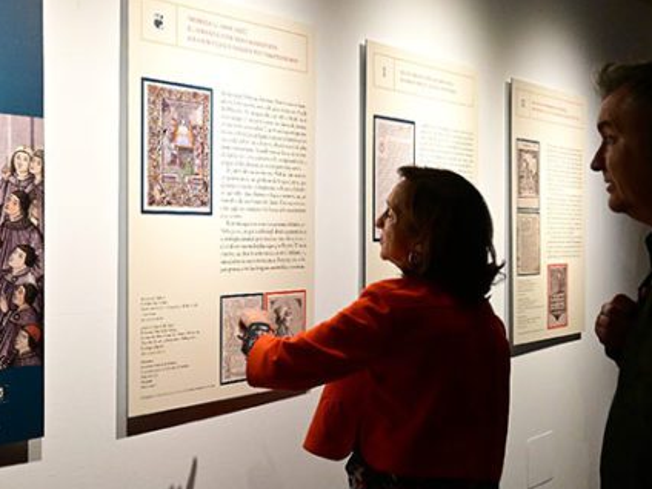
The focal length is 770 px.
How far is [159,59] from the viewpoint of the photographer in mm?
2083

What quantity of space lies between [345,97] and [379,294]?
3.70ft

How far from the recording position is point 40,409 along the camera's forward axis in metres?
1.81

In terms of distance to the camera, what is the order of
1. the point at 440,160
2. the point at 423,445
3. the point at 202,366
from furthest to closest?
the point at 440,160
the point at 202,366
the point at 423,445

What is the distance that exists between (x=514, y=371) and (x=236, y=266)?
194 centimetres

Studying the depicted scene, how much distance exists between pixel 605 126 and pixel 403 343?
0.64m

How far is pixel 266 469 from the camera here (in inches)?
99.3

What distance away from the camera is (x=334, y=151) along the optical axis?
109 inches

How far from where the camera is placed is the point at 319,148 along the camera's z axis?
2.69 m

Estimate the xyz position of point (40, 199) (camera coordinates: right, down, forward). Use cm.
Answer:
(-69, -11, 179)

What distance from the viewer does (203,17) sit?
221 cm

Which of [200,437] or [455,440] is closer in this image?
[455,440]

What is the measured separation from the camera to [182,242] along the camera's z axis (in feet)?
7.10

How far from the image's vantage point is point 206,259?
2238 mm

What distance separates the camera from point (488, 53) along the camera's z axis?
11.8 feet

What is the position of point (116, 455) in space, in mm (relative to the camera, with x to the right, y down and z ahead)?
(-558, 563, 2029)

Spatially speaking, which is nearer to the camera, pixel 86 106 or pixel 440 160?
pixel 86 106

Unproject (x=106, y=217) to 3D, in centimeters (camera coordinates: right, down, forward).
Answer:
(-58, -7, 200)

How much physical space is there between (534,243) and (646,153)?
2354mm

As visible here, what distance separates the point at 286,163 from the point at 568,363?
2.40 m

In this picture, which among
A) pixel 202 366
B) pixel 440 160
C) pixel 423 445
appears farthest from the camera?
pixel 440 160

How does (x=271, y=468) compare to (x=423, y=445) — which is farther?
(x=271, y=468)

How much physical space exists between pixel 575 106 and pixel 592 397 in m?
1.60
